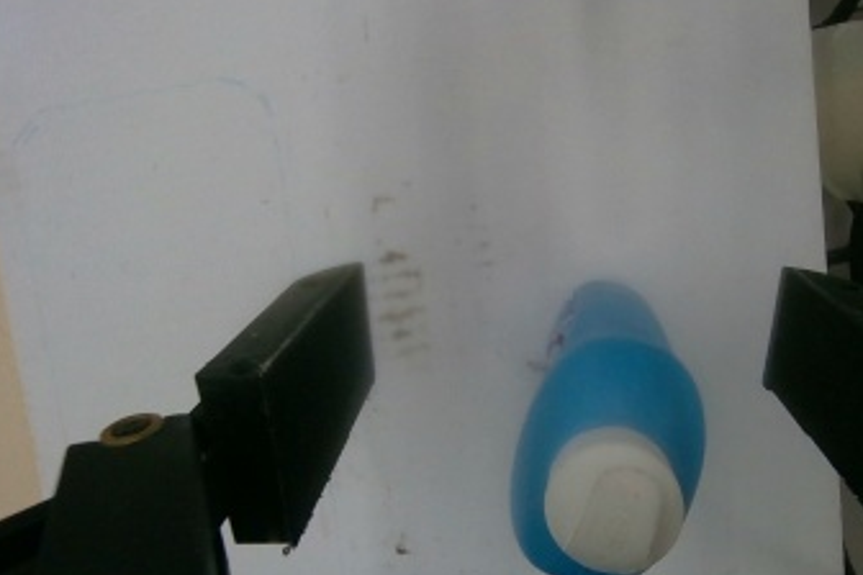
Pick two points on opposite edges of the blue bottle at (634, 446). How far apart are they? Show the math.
True size ≈ 4.8 cm
Endpoints: (531, 414), (700, 467)
Apparent size = sqrt((700 - 531)^2 + (467 - 414)^2) = 177 px
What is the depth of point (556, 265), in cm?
31.5
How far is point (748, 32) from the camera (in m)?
0.291
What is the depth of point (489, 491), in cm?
33.2
